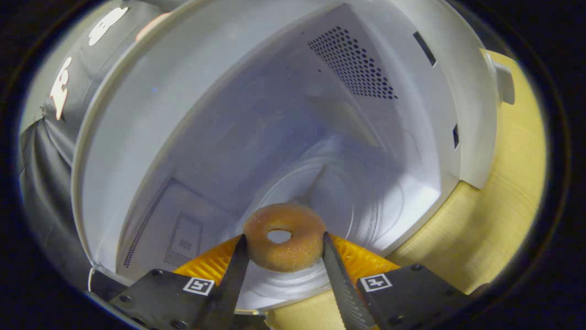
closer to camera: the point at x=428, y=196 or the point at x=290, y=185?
The point at x=428, y=196, I think.

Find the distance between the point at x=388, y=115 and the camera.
Somewhere near 4.5 inches.

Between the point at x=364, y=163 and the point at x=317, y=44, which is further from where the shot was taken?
The point at x=364, y=163 is deeper.

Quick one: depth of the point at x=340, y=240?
About 4.8 inches from the camera.

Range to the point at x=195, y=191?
Its depth is about 10.8 inches.

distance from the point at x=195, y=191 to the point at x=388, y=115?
Roughly 12.1 inches.

